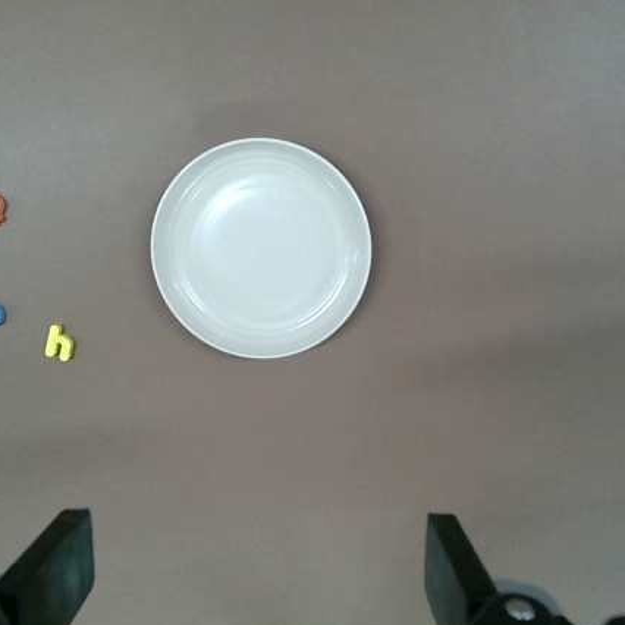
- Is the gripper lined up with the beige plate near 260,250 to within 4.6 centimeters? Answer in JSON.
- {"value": false}
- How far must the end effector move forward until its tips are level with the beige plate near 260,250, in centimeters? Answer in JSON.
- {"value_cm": 37.7}
